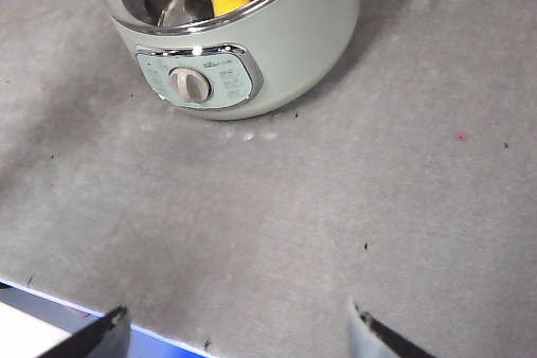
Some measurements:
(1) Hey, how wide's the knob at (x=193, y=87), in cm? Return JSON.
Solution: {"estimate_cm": 3.9}
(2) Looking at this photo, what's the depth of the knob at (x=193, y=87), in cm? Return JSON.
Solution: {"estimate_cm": 43.5}
